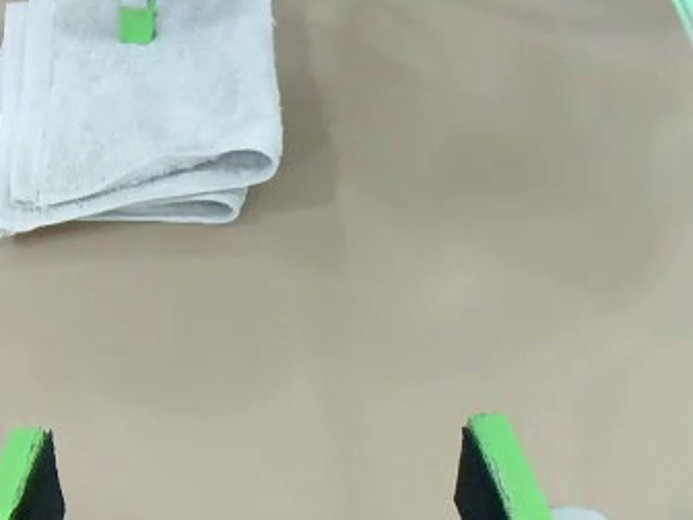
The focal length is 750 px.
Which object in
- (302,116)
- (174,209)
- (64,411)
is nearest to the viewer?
(64,411)

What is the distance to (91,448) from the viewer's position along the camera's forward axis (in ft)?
1.135

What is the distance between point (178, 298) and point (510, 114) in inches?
9.36

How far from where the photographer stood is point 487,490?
121mm

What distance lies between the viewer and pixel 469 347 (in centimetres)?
39.1

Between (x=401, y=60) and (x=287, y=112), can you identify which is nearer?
(x=287, y=112)

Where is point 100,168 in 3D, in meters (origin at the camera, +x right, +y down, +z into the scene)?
(-0.143, -0.054, 0.418)

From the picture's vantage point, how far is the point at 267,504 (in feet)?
1.127

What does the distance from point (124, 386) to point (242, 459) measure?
0.070 metres

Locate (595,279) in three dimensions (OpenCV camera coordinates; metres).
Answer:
(0.144, 0.012, 0.418)

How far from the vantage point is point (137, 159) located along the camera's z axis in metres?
0.421

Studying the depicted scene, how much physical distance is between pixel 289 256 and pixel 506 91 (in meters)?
0.187

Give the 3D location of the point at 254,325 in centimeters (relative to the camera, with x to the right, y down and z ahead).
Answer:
(-4.7, 3.4, 38.5)

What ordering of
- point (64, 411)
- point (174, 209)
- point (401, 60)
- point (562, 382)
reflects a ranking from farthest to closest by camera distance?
point (401, 60)
point (174, 209)
point (562, 382)
point (64, 411)

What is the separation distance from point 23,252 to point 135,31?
156 millimetres

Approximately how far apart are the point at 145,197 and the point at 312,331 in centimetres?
11.9

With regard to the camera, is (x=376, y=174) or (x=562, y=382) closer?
(x=562, y=382)

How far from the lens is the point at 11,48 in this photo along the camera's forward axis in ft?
1.495

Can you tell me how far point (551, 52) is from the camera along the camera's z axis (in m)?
0.496

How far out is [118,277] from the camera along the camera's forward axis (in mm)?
389

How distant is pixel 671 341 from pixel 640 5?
0.915 feet

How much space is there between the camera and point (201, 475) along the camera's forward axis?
346mm

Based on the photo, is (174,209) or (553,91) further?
(553,91)
